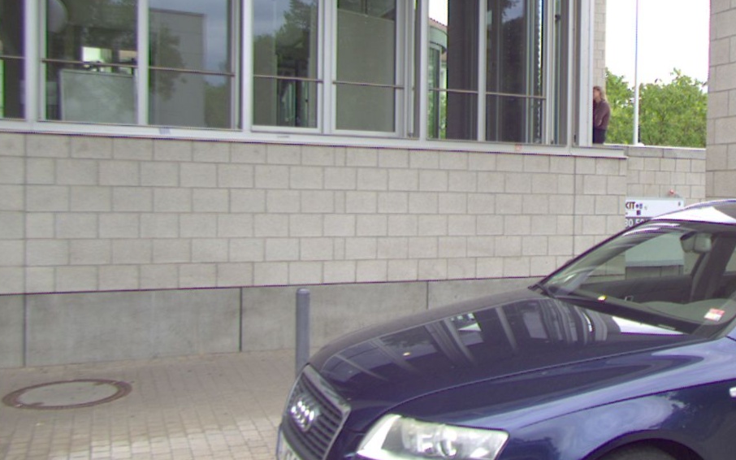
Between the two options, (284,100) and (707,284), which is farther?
(284,100)

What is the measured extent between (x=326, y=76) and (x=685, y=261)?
404 cm

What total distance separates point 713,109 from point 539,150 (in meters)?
2.08

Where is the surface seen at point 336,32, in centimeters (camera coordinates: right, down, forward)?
(-31, -200, 857)

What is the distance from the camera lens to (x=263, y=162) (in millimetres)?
7028

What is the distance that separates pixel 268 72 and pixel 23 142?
8.19 ft

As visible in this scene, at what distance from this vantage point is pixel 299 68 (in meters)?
7.85

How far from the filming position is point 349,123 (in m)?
8.68

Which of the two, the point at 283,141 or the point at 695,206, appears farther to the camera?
the point at 283,141

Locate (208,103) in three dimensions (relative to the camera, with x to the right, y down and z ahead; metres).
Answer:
(-1.56, -1.22, 8.32)

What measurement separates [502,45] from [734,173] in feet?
19.9

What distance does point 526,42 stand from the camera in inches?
358

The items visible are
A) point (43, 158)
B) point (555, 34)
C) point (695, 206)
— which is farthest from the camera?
point (555, 34)

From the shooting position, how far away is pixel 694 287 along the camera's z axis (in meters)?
4.63

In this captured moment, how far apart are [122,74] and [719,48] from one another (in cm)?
533

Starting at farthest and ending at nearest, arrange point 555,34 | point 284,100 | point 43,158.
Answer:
point 555,34
point 284,100
point 43,158

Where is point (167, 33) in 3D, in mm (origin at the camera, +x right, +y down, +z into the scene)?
(-1973, -1906, 8423)

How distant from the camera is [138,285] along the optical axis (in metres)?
6.79

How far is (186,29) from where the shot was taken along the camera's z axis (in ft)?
27.5

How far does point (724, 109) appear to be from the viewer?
5914mm

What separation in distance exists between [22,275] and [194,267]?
1236 millimetres

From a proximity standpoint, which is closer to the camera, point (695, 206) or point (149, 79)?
point (695, 206)

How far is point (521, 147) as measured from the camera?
7778 mm
